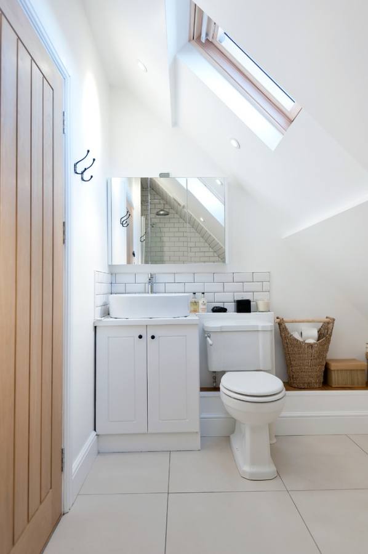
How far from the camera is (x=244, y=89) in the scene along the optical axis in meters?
2.10

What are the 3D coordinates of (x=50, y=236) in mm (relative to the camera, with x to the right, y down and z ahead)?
(-560, -170, 1530)

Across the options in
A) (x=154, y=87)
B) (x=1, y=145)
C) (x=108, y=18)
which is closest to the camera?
(x=1, y=145)

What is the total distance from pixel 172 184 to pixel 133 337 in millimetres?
1284

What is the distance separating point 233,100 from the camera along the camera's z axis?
7.16 ft

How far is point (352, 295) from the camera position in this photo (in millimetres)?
2744

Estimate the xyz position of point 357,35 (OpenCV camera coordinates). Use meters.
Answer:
(0.51, -0.72, 1.08)

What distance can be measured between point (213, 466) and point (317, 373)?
1037 millimetres

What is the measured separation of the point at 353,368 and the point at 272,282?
861 millimetres

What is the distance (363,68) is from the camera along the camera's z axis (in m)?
1.14

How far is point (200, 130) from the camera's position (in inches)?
108

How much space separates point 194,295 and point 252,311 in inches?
18.7

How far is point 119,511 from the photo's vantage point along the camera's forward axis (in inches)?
66.5

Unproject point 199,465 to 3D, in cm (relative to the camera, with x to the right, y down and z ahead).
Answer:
(9, 110, 213)

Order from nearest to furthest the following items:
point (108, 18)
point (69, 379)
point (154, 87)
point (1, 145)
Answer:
point (1, 145)
point (69, 379)
point (108, 18)
point (154, 87)

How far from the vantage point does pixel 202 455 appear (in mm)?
2254

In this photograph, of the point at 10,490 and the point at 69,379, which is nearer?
the point at 10,490

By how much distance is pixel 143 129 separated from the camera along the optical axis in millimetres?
3004

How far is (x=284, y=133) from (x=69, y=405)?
177 centimetres

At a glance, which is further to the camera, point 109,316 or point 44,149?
point 109,316

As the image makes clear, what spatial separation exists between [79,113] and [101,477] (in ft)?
6.66

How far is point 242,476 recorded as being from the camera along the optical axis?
6.53ft

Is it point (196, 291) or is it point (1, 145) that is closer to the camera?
point (1, 145)
